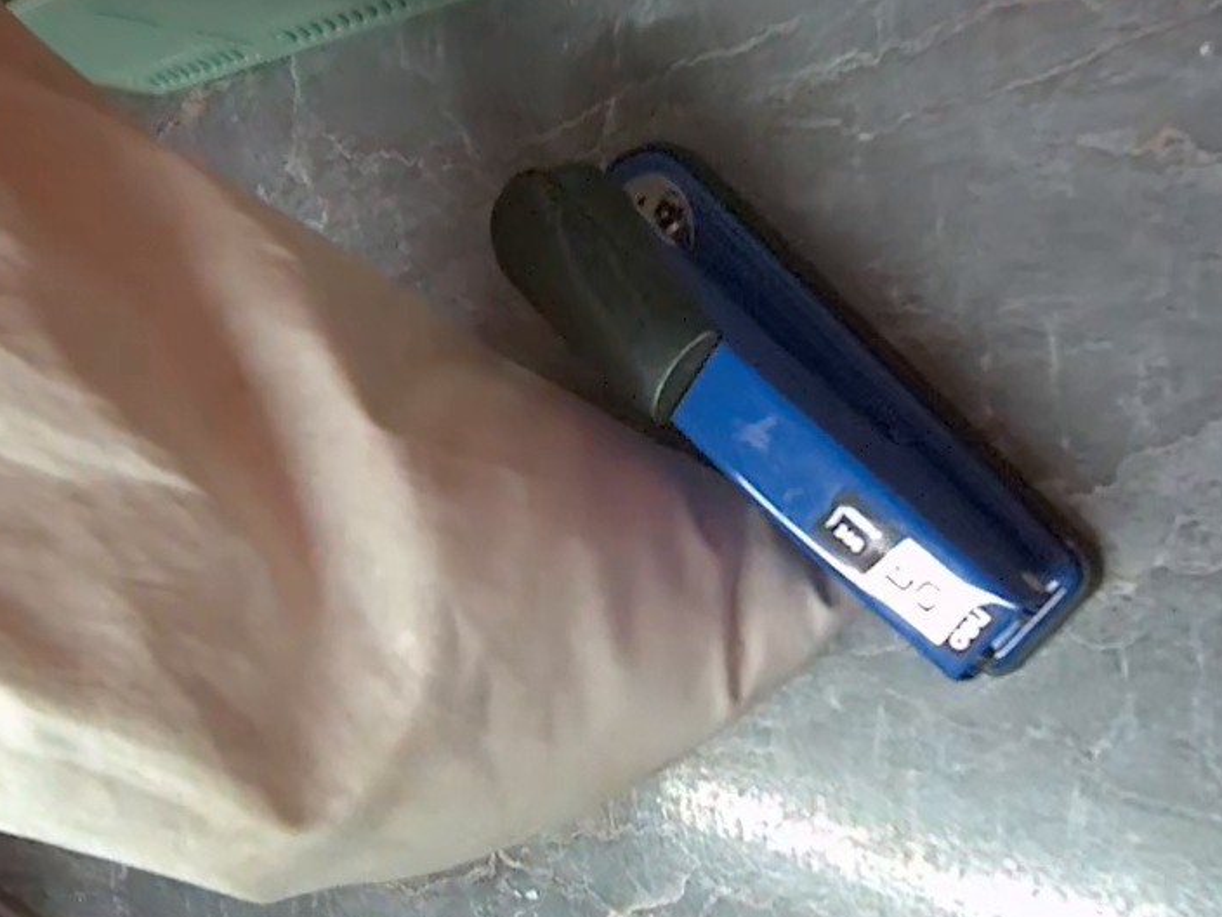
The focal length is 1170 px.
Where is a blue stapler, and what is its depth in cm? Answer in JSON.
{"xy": [726, 349], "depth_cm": 25.2}
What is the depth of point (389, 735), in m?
0.237
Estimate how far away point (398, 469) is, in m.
0.242
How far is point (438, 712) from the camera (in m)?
0.239
